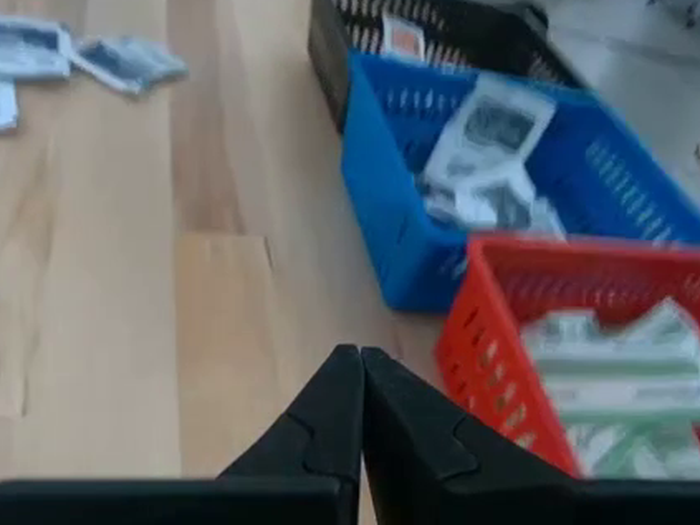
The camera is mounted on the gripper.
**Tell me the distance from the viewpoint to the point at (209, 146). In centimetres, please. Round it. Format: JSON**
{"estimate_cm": 25}

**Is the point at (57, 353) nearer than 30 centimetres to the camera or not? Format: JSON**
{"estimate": true}

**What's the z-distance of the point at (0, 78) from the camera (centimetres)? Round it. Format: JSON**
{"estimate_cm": 23}

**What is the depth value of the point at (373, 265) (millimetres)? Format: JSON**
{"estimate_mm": 240}

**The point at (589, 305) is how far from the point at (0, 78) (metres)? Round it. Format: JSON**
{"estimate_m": 0.27}

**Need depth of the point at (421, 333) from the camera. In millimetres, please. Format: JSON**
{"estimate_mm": 224}

